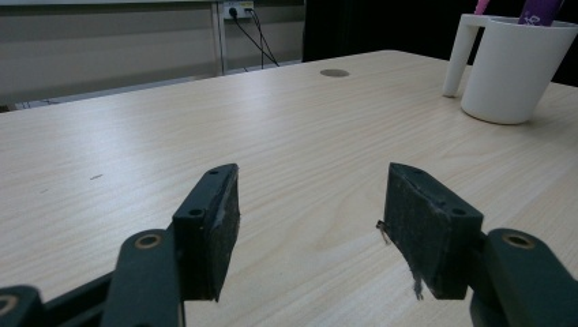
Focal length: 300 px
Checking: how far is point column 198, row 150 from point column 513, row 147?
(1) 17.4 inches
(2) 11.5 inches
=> (2) 11.5 inches
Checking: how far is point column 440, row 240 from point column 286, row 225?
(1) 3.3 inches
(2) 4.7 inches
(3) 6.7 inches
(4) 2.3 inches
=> (2) 4.7 inches
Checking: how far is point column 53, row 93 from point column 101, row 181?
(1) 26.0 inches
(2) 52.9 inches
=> (2) 52.9 inches
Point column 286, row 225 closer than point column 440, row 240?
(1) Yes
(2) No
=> (2) No
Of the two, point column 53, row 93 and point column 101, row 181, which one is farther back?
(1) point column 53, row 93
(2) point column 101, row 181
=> (1) point column 53, row 93
